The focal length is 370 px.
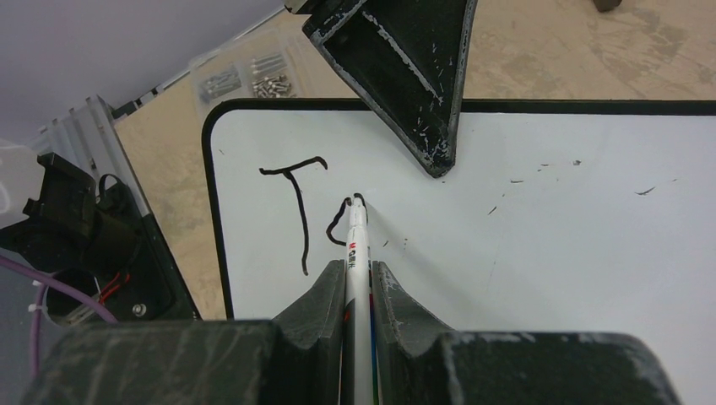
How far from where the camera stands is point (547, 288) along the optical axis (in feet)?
0.572

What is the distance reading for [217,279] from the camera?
15.82 inches

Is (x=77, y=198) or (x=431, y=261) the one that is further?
(x=77, y=198)

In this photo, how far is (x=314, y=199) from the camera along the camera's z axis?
18.2cm

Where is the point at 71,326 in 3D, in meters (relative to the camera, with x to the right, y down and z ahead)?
(-0.329, 0.133, 0.405)

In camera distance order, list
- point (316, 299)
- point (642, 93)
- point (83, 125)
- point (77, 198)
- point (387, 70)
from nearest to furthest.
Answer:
point (316, 299) → point (387, 70) → point (77, 198) → point (642, 93) → point (83, 125)

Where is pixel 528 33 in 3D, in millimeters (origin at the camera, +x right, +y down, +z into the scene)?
(206, -220, 459)

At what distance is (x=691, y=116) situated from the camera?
14.3 cm

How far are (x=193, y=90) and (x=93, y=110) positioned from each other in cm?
17.6

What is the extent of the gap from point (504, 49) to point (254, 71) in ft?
1.112

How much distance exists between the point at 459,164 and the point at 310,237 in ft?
0.269

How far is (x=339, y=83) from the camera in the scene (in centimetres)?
48.0

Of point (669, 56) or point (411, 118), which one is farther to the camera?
point (669, 56)

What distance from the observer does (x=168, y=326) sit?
1.36 inches

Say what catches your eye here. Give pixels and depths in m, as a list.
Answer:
- white marker [356, 240]: 0.152 m

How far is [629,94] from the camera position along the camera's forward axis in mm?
396

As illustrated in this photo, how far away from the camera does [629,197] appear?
15.6 centimetres

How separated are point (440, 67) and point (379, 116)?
3.1 centimetres
